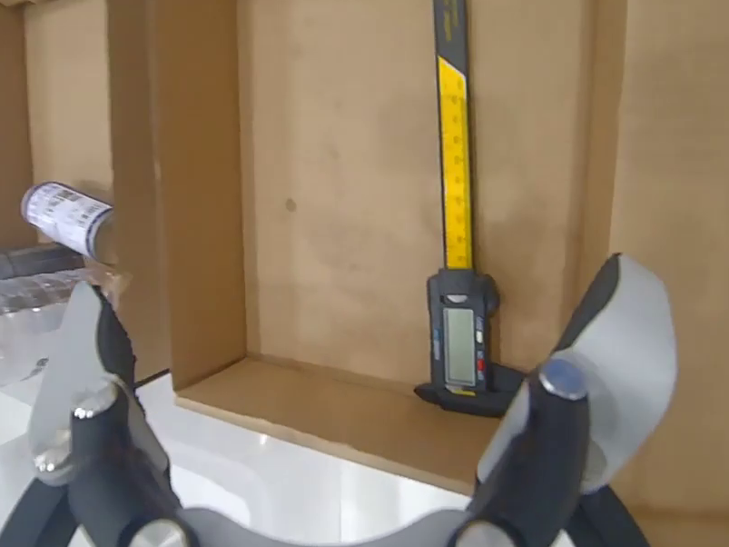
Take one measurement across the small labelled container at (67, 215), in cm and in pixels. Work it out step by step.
True span ≈ 4.0 cm
Edges: (63, 243), (85, 194)
Span in the image = √((85 - 63)² + (243 - 194)²) = 54 px
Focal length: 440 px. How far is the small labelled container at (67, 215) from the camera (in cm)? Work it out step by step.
Distance from the camera = focal length · true span / span in the image = 440 · 4.0 / 54 = 32.6 cm
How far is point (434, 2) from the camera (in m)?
0.216
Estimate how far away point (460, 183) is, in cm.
21.9
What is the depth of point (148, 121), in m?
0.275
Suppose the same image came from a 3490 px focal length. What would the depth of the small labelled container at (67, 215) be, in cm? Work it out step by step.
Distance from the camera = focal length · true span / span in the image = 3490 · 4.0 / 54 = 258.5 cm
